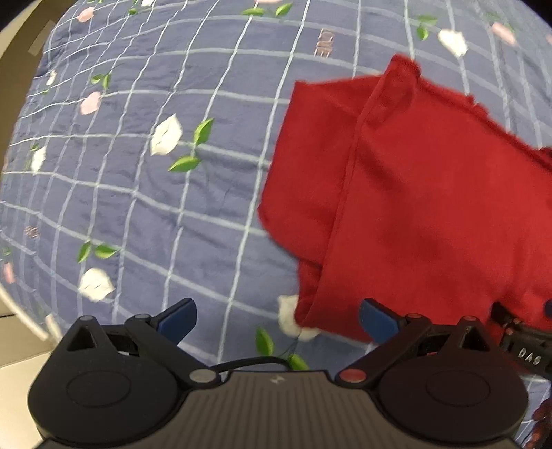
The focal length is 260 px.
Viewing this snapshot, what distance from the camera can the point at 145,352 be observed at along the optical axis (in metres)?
0.07

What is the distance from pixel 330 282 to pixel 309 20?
0.31m

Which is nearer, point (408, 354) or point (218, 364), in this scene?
point (408, 354)

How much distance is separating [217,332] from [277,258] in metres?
0.09

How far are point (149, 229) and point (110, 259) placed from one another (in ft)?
0.23

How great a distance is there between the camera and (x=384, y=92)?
181 millimetres

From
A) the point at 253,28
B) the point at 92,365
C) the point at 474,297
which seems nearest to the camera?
the point at 92,365

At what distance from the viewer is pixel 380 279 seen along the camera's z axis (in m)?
0.20

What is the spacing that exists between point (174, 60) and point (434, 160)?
1.083 feet

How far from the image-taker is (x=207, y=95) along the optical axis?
0.793 ft

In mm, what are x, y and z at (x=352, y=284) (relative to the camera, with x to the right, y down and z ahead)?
(60, 37, 199)

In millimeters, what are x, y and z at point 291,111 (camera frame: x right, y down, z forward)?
(12, -113, 208)

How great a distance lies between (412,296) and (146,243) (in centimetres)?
26.4

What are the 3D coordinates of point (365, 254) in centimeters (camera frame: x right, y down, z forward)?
(7.3, 1.3, 20.5)

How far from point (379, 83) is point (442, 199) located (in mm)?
118

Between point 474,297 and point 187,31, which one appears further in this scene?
point 187,31

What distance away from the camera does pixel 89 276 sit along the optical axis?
25.6 centimetres

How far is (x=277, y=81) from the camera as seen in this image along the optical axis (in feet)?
0.76

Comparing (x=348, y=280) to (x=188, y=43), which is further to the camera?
(x=188, y=43)

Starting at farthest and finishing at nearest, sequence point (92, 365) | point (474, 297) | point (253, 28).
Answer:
1. point (253, 28)
2. point (474, 297)
3. point (92, 365)

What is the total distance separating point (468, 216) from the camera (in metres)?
0.19

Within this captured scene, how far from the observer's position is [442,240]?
0.637 ft

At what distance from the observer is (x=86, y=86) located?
28.2cm
